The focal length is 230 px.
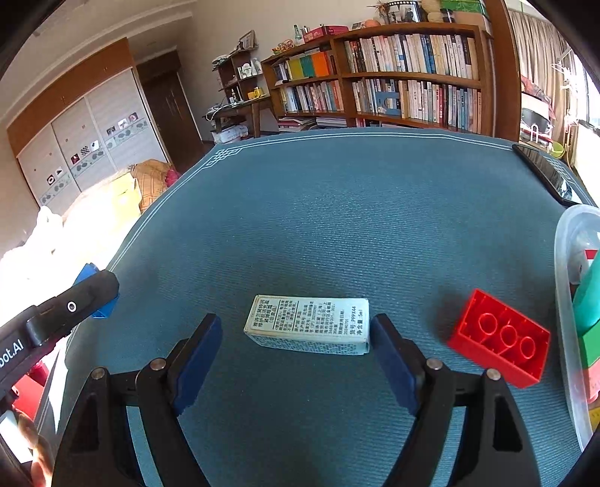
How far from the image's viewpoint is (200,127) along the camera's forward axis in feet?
12.340

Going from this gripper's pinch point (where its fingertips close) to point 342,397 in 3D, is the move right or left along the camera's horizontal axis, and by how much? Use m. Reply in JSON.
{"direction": "right", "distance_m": 0.023}

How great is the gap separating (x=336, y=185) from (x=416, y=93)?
103.0 cm

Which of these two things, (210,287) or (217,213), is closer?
(210,287)

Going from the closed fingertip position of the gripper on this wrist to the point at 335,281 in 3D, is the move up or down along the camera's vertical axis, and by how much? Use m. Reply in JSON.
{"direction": "up", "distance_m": 0.020}

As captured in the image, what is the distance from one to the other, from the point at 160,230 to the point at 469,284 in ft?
1.112

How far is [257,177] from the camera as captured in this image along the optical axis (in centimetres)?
29.9

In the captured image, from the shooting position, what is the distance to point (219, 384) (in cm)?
12.0

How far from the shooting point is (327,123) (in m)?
1.339

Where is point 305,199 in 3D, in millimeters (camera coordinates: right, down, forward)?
(10, -59, 233)

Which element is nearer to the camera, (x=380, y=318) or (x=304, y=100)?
(x=380, y=318)

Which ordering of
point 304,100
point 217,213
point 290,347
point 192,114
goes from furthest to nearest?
point 192,114, point 304,100, point 217,213, point 290,347

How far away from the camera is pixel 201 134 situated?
12.917ft

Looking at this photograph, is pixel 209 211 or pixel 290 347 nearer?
pixel 290 347

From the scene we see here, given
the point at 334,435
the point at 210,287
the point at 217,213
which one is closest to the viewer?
the point at 334,435

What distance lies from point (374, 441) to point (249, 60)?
2.599 metres

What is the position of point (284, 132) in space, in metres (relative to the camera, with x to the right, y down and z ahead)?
(-0.088, -1.020, 1.699)

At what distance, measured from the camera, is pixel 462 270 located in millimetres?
131

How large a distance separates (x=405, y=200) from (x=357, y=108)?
1.269 meters

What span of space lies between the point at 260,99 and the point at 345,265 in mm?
1959

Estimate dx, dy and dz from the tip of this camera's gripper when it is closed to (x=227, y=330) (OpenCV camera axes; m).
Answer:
(-0.048, 0.014, 0.017)

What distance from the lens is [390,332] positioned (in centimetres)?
9.0

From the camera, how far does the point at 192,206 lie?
0.953 ft

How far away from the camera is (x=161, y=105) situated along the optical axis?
3076 mm

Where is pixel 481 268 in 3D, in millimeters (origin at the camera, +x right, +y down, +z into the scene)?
(134, 8, 127)

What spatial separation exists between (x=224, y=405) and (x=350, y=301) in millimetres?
95

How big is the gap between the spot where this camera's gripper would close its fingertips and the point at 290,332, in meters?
0.018
